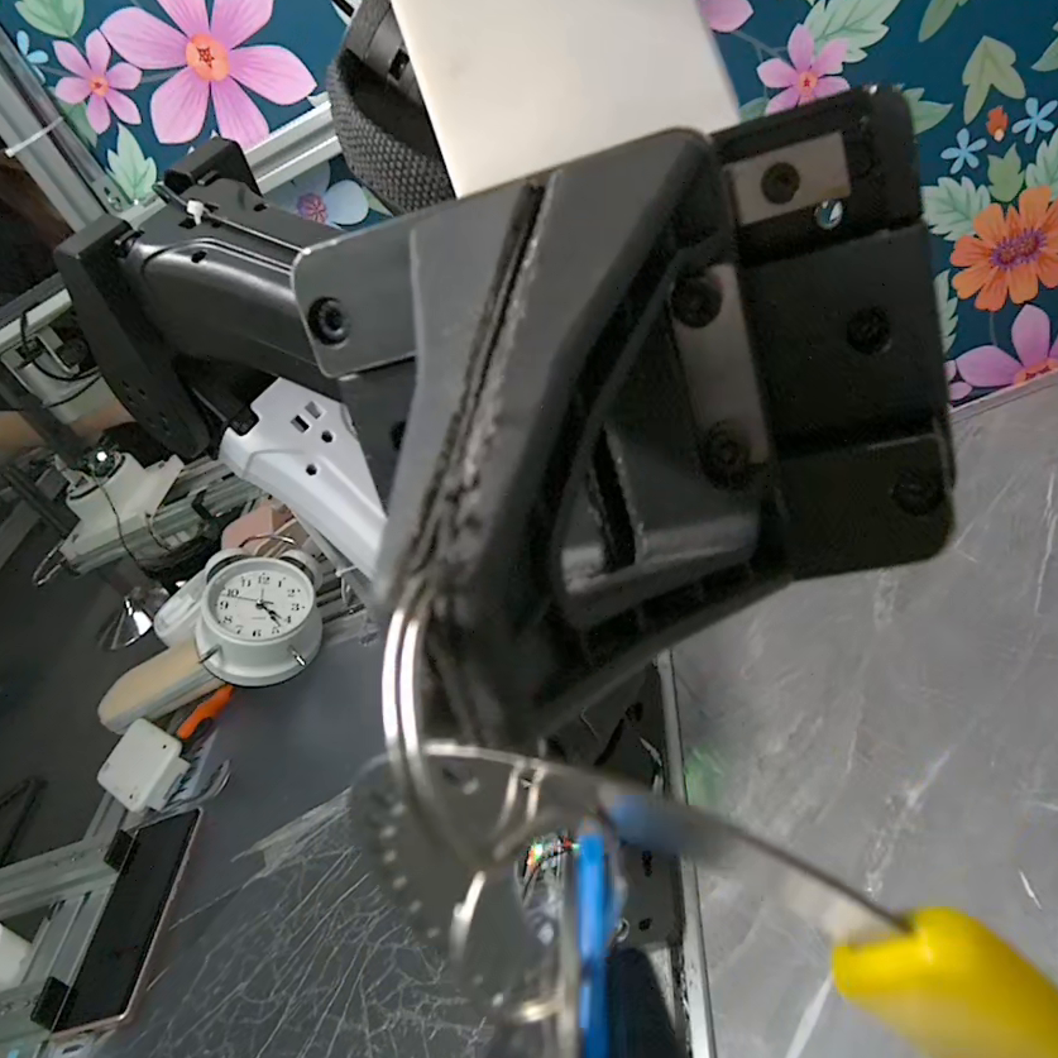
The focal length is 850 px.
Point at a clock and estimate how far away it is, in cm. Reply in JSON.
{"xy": [258, 618], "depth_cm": 79.9}
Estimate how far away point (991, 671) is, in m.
0.52
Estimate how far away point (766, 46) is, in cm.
61.3
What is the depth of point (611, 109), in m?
0.14
